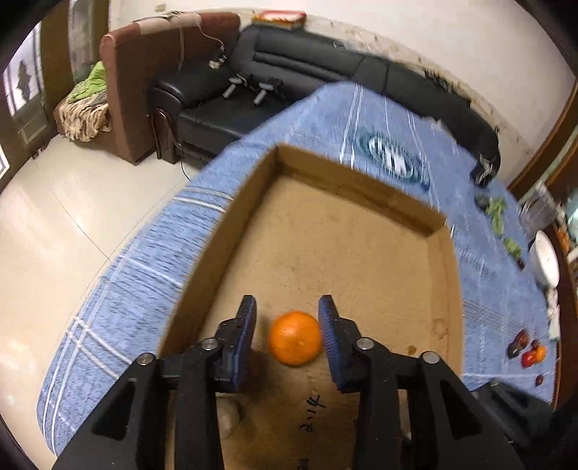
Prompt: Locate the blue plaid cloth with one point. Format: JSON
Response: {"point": [137, 268]}

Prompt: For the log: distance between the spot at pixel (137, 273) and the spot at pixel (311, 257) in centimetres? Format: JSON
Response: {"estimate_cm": 13.5}

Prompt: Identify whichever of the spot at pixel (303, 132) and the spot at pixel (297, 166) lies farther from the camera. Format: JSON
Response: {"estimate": "spot at pixel (303, 132)"}

